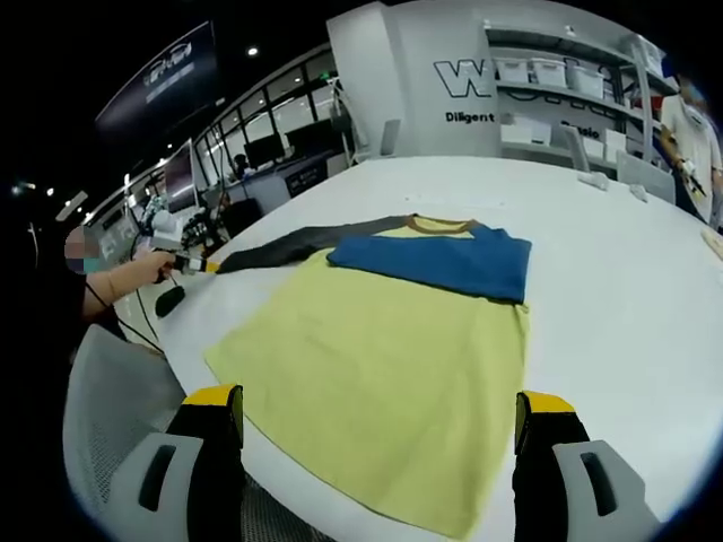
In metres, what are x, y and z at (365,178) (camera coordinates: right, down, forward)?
(-0.034, -0.386, 0.823)

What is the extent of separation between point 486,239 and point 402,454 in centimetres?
32.0

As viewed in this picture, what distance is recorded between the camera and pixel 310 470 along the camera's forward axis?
0.485ft

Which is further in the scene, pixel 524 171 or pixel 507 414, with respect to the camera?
pixel 524 171

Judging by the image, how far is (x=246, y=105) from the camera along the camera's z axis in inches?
127.23

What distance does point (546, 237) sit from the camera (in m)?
0.332

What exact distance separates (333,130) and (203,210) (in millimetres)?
2289

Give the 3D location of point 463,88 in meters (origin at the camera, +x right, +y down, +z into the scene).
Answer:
(0.933, -2.039, 1.745)

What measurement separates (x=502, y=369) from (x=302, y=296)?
0.273 metres

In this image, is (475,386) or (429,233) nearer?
(475,386)

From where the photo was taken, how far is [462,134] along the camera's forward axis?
2100mm

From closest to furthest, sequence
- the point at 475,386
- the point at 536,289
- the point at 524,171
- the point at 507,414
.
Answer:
the point at 507,414
the point at 475,386
the point at 536,289
the point at 524,171

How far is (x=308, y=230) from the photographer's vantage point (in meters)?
0.508

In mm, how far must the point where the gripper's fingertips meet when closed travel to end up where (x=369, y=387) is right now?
89

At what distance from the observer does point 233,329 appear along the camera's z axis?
1.010ft

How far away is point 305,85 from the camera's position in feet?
8.927

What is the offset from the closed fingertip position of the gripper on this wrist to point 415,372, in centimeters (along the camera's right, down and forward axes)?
(2.6, 2.7, 8.1)

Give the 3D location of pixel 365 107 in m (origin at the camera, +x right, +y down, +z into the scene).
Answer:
(-0.098, -1.880, 2.051)

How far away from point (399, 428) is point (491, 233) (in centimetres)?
32.7

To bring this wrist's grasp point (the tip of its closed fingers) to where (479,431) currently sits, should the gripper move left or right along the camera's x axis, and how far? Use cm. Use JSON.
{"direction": "right", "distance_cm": 7.2}

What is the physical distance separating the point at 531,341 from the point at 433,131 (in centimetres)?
271.0

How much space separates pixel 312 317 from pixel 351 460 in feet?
0.600

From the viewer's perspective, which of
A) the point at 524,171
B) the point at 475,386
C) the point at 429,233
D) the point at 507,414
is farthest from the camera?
the point at 524,171

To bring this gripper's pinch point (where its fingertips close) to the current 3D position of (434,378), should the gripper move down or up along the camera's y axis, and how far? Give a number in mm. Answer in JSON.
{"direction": "down", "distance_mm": 31}

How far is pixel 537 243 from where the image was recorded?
0.324 m

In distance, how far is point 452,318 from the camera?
0.814 ft

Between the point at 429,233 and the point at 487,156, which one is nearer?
the point at 429,233
